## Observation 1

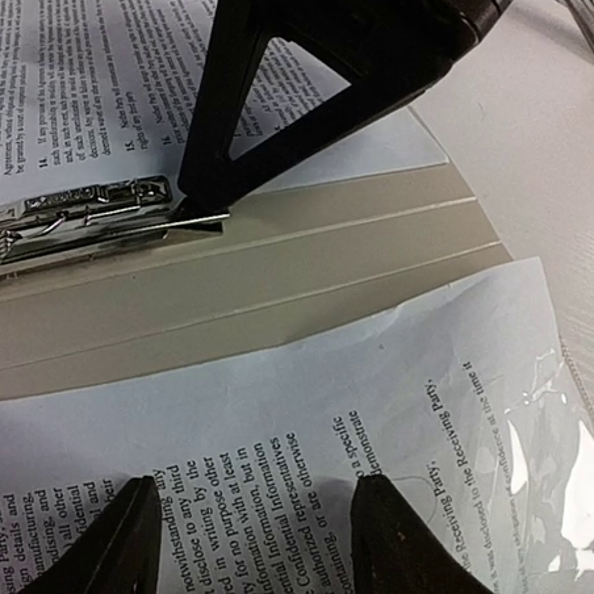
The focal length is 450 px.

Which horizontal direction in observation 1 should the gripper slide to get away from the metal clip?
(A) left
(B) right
B
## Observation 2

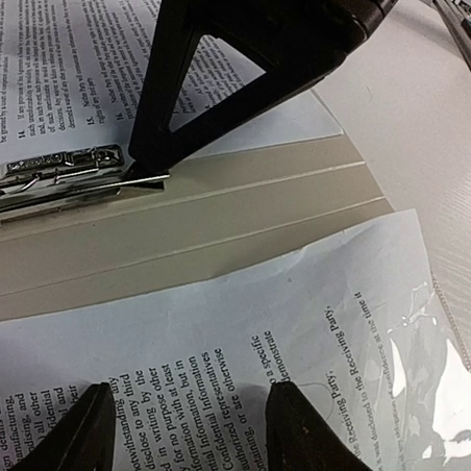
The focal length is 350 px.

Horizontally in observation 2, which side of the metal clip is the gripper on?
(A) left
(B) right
B
